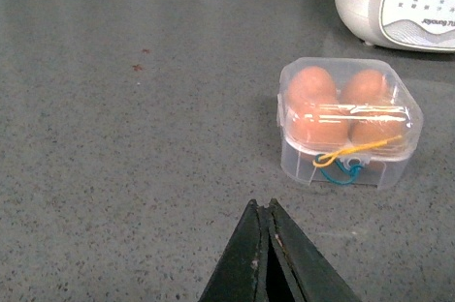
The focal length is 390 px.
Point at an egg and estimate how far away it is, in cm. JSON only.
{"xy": [369, 87], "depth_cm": 31.3}
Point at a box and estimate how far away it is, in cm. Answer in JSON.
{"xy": [349, 117], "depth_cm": 27.8}
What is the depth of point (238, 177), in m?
0.299
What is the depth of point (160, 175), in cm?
29.7
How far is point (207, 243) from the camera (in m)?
0.247
